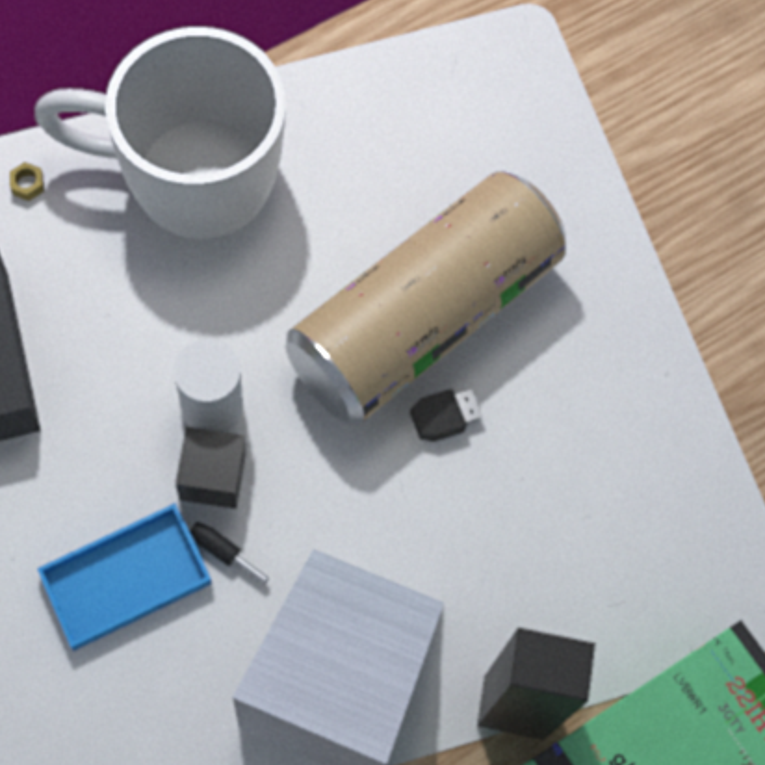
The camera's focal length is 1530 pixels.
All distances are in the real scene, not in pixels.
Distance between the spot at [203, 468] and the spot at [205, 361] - 4.8 cm
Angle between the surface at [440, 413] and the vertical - 90°
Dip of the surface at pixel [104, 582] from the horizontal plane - 0°
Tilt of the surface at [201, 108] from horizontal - 79°
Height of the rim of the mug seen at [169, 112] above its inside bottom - 6.9 cm
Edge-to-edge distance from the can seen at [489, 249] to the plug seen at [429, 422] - 1.0 cm
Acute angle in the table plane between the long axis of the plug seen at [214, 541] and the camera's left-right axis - 35°
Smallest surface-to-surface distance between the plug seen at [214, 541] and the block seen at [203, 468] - 1.0 cm
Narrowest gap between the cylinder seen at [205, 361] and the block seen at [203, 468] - 0.6 cm
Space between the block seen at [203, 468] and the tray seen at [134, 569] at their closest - 0.4 cm
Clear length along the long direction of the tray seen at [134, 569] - 6.4 cm
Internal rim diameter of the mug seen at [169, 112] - 7.4 cm
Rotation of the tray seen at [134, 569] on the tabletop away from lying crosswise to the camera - 28°
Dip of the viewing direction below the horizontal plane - 70°
